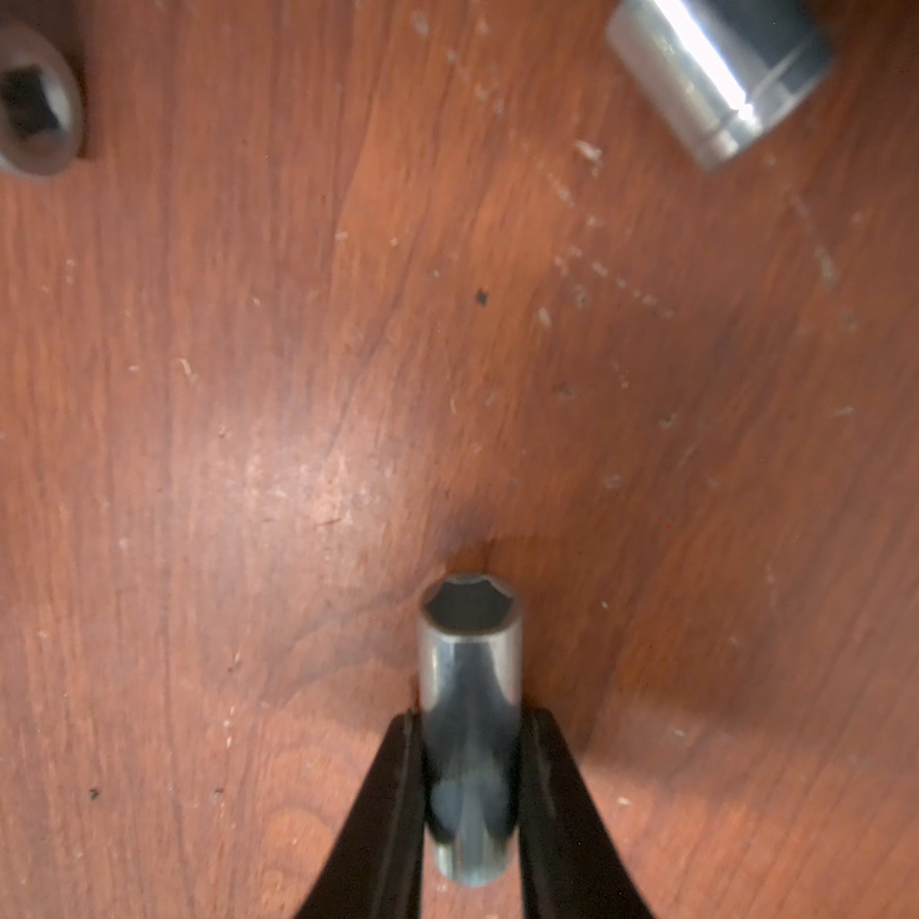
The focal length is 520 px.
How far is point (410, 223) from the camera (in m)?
0.07
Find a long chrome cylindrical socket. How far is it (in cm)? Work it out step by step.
Pixel: (471, 607)
Endpoints: (422, 730), (518, 730)
Apparent size = 518 - 422 = 96 px
Real size ≈ 1.5 cm
Distance from the camera = focal length · real size / apparent size = 520 · 1.5 / 96 = 8.1 cm
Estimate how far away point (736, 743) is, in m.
0.09
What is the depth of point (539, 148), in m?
0.07
